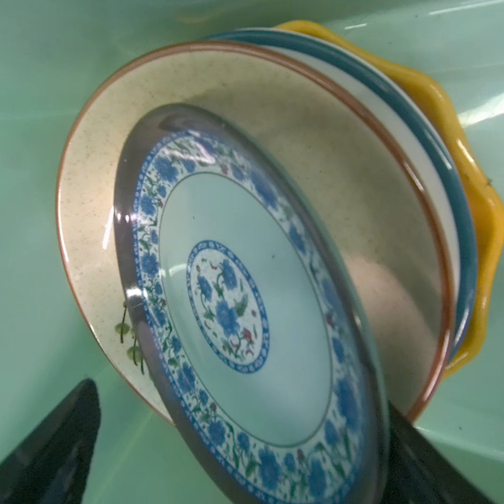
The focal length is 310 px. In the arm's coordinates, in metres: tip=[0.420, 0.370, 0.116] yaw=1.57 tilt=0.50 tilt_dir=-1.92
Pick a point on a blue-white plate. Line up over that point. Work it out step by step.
Blue-white plate: pixel (232, 312)
Where the gripper would land: (257, 325)
Error right in the image ≈ -0.015 m
Error up in the image ≈ -0.004 m
Image right, in the arm's axes = (cos(yaw), sin(yaw)) = (cos(1.57), sin(1.57)) = (0.001, 1.000)
Image up, in the arm's axes = (-sin(yaw), cos(yaw)) = (-1.000, 0.001)
Move = error right · image right + error up · image up = -0.015 · (0.001, 1.000) + (-0.004) · (-1.000, 0.001) = (0.004, -0.015) m
Goal = tip + move = (0.420, 0.370) + (0.004, -0.015) = (0.424, 0.355) m
Distance to move = √(0.004² + (-0.015)²) = 0.016 m
Lined up before moving (within 0.02 m)? 0.016 < 0.02, so yes
